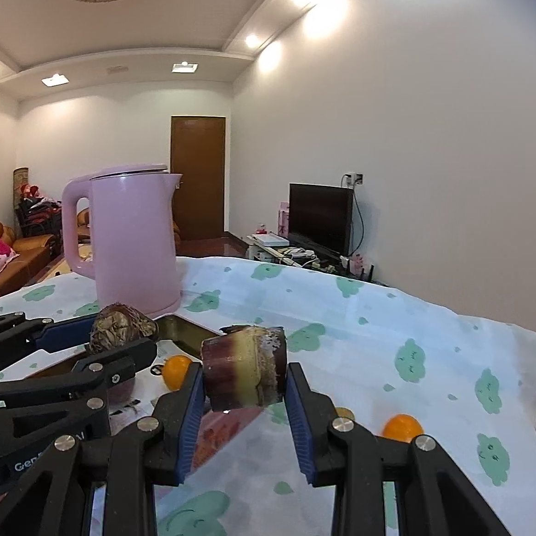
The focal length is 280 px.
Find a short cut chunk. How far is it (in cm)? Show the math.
Pixel: (245, 372)
Edge pixels: (203, 371), (286, 363)
Apparent span = √((286 - 203)² + (371 - 363)²) = 83 px
Actual span ≈ 3.5 cm
Distance = focal length · actual span / apparent span = 280 · 3.5 / 83 = 11.8 cm
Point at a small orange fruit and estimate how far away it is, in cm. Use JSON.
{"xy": [402, 427], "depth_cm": 18.7}
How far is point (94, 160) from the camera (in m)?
3.471
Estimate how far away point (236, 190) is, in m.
3.964
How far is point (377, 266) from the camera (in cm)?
159.0
